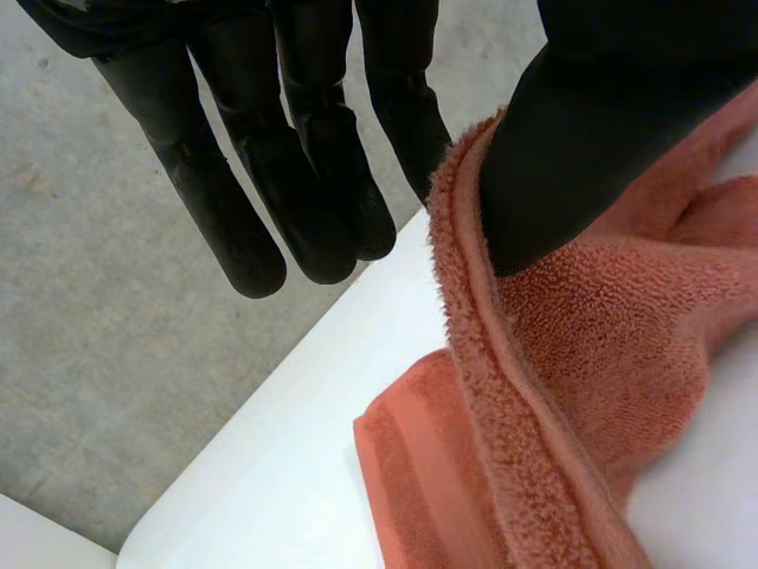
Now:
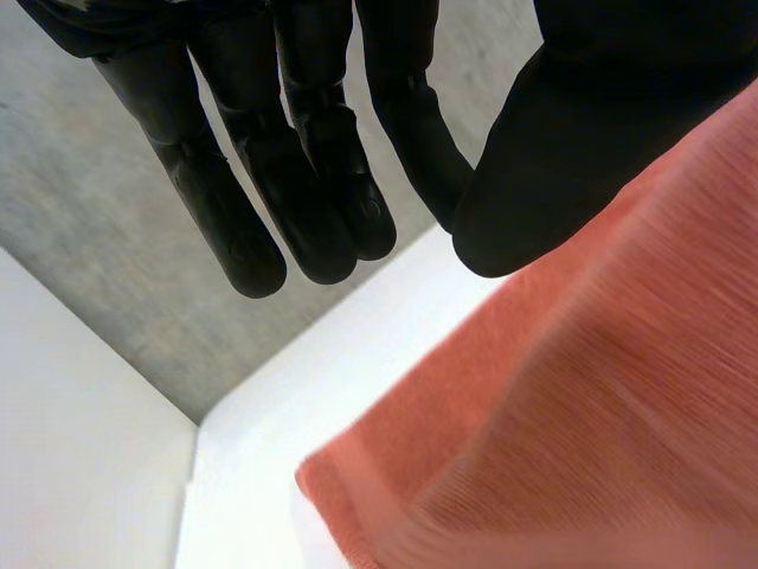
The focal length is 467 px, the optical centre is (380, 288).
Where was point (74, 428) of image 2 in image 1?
out of view
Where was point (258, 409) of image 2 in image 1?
[175, 531]
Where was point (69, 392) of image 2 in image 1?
out of view
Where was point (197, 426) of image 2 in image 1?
[115, 554]
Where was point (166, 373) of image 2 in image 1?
[73, 505]
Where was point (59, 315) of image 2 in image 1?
out of view
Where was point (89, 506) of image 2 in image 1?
out of view
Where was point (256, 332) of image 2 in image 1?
[169, 439]
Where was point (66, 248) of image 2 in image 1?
out of view
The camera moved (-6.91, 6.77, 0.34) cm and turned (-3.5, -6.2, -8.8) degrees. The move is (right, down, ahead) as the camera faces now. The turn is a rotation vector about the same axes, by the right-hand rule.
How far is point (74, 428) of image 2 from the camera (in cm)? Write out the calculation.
Same point in image 1: out of view, so can't triangulate
Estimated depth ~ 47.2 cm
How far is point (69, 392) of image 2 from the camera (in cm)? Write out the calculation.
Same point in image 1: out of view, so can't triangulate
Estimated depth ~ 50.3 cm
